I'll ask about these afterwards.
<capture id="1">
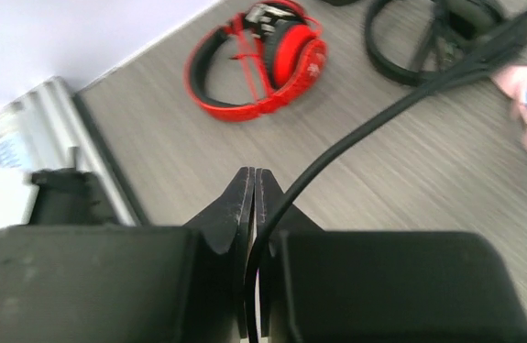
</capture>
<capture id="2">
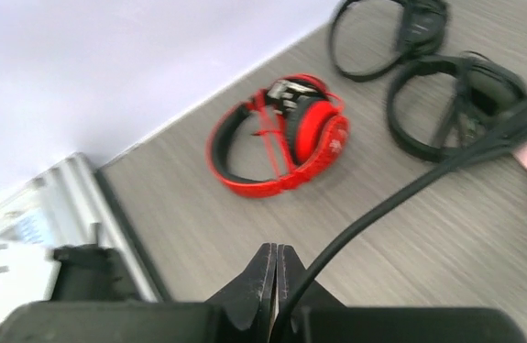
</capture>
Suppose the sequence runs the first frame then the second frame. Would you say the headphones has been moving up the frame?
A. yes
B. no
B
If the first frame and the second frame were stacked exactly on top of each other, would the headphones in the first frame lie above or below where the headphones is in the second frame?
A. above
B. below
A
